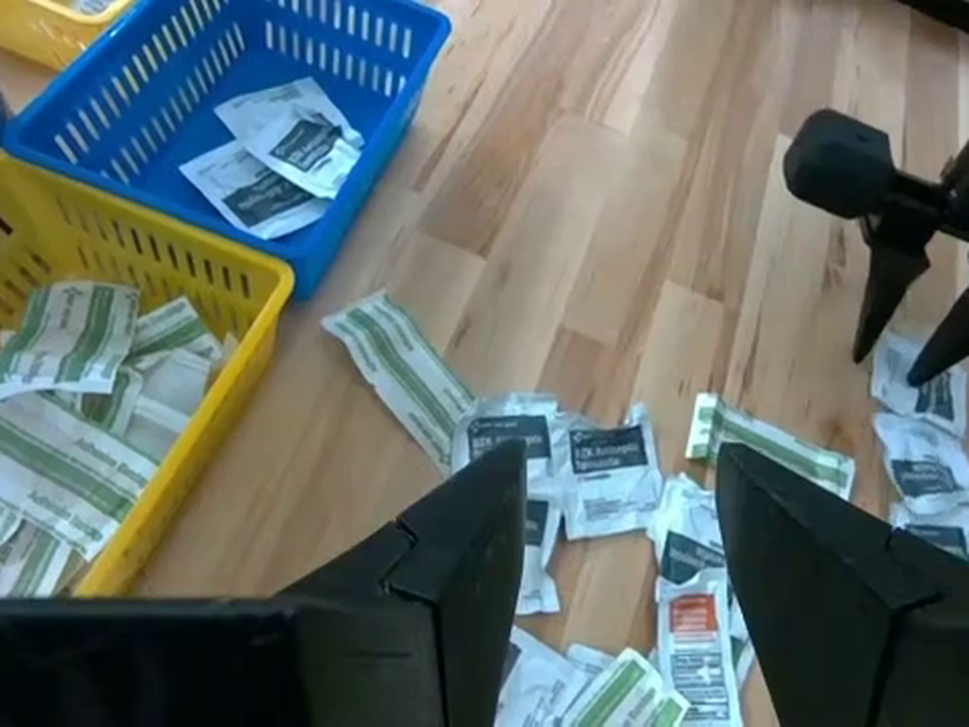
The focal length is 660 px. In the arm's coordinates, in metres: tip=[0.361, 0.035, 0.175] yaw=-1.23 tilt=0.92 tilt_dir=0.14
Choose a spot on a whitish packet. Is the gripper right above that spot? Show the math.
Whitish packet: at (719, 425)
Where the gripper would land: (488, 638)
Gap right in the image ≈ 0.103 m
Gap up in the image ≈ 0.097 m
Image right, in the arm's axes = (cos(yaw), sin(yaw)) = (cos(-1.23), sin(-1.23)) = (0.334, -0.942)
Image up, in the arm's axes = (-sin(yaw), cos(yaw)) = (0.942, 0.334)
Move = gap right × image right + gap up × image up = 0.103 × (0.334, -0.942) + 0.097 × (0.942, 0.334) = (0.126, -0.065) m
Goal = tip + move = (0.361, 0.035) + (0.126, -0.065) = (0.487, -0.030) m
Distance to move = √(0.126² + (-0.065)²) = 0.142 m
Lined up (within 0.02 m)? 0.142 ≥ 0.02, so no
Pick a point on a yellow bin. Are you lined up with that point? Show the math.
Yellow bin: at (25, 231)
Where the gripper would land: (488, 638)
Gap right in the image ≈ -0.188 m
Gap up in the image ≈ 0.129 m
Image right, in the arm's axes = (cos(yaw), sin(yaw)) = (cos(-1.23), sin(-1.23)) = (0.334, -0.942)
Image up, in the arm's axes = (-sin(yaw), cos(yaw)) = (0.942, 0.334)
Move = gap right × image right + gap up × image up = -0.188 × (0.334, -0.942) + 0.129 × (0.942, 0.334) = (0.059, 0.220) m
Goal = tip + move = (0.361, 0.035) + (0.059, 0.220) = (0.420, 0.255) m
Distance to move = √(0.059² + 0.220²) = 0.228 m
Lined up (within 0.02 m)? 0.228 ≥ 0.02, so no
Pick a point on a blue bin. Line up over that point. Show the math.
Blue bin: at (118, 122)
Where the gripper would land: (488, 638)
Gap right in the image ≈ -0.171 m
Gap up in the image ≈ 0.185 m
Image right, in the arm's axes = (cos(yaw), sin(yaw)) = (cos(-1.23), sin(-1.23)) = (0.334, -0.942)
Image up, in the arm's axes = (-sin(yaw), cos(yaw)) = (0.942, 0.334)
Move = gap right × image right + gap up × image up = -0.171 × (0.334, -0.942) + 0.185 × (0.942, 0.334) = (0.117, 0.223) m
Goal = tip + move = (0.361, 0.035) + (0.117, 0.223) = (0.478, 0.258) m
Distance to move = √(0.117² + 0.223²) = 0.252 m
Lined up to begin with (within 0.02 m)? 0.252 ≥ 0.02, so no
